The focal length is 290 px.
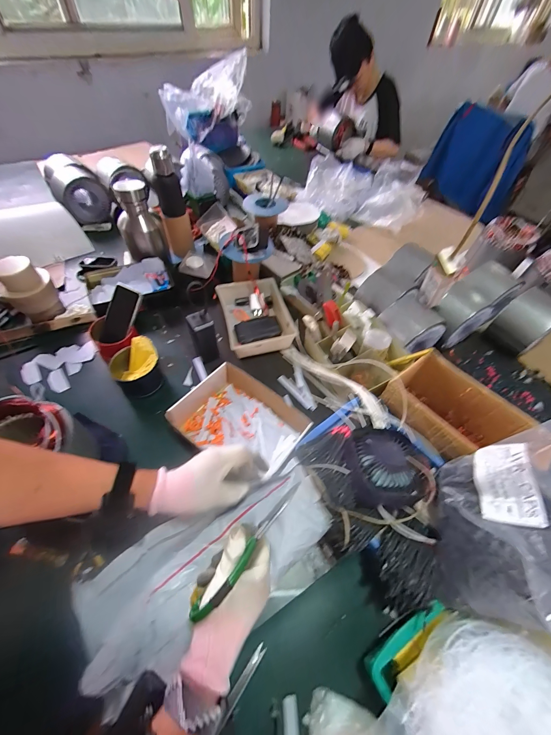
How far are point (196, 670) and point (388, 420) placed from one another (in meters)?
0.447

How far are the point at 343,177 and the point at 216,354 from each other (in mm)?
1057

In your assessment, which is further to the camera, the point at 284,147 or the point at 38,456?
the point at 284,147

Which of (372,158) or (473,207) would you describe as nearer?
(372,158)

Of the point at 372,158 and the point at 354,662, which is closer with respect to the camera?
the point at 354,662

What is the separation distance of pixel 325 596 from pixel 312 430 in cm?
27.0

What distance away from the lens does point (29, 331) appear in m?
0.748

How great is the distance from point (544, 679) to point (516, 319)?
0.726 m

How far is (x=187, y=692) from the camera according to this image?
0.265 metres

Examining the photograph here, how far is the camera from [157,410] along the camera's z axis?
65.4 cm

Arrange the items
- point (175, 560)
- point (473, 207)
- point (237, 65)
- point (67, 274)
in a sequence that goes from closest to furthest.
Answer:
point (175, 560)
point (67, 274)
point (237, 65)
point (473, 207)

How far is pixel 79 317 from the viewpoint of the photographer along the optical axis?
0.771 metres

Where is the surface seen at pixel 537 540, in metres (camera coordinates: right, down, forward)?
(0.299, 0.197, 0.325)

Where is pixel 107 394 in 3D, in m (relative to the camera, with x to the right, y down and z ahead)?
(-0.389, 0.062, 0.662)

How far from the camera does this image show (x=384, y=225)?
3.693 ft

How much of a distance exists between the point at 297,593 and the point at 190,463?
11.54 inches

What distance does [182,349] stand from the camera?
777mm

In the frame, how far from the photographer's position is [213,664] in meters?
0.279

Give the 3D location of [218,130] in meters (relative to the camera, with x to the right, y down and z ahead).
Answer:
(-0.254, -1.049, 1.265)

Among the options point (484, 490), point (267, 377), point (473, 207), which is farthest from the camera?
point (473, 207)

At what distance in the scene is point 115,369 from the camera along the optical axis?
0.687 m

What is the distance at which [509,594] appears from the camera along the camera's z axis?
1.109ft

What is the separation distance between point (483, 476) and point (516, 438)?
6.4 centimetres
